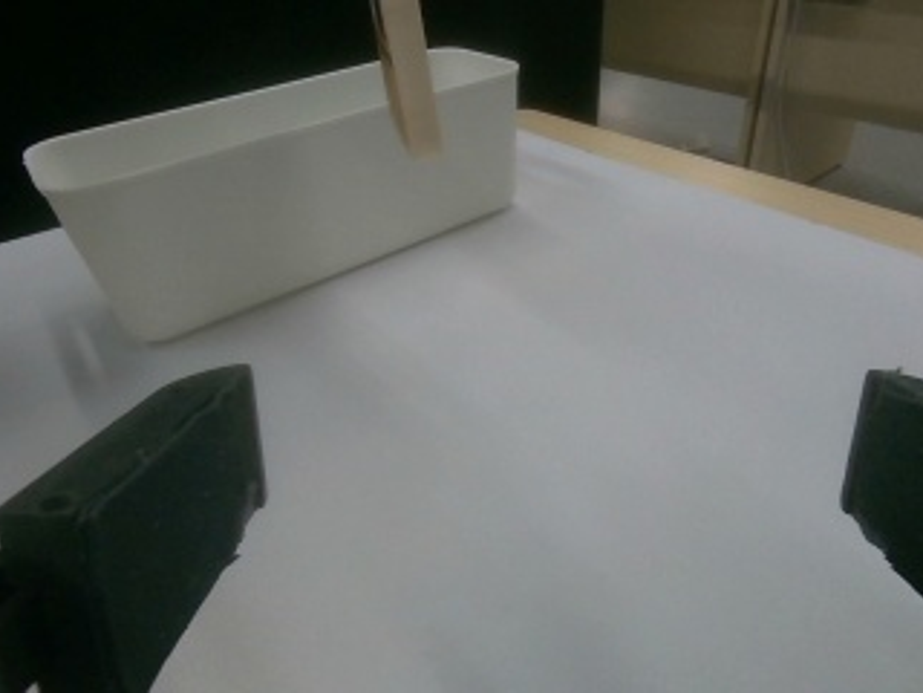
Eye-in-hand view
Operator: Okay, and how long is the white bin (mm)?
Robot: 260
